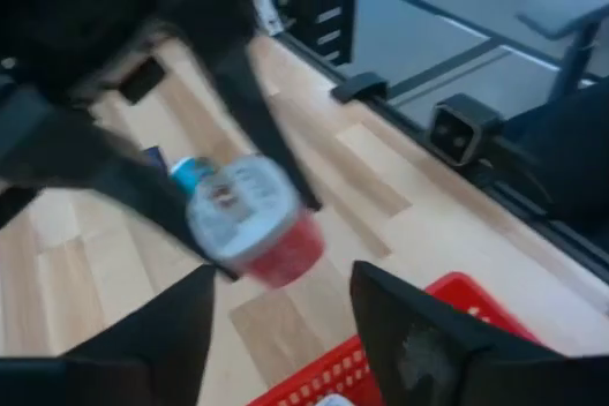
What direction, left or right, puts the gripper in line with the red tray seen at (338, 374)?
Right.
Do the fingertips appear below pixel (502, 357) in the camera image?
No.
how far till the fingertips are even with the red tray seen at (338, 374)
0.071 metres.
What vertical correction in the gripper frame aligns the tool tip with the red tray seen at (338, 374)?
0.104 metres down.
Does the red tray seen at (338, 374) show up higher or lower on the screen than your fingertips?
Lower.
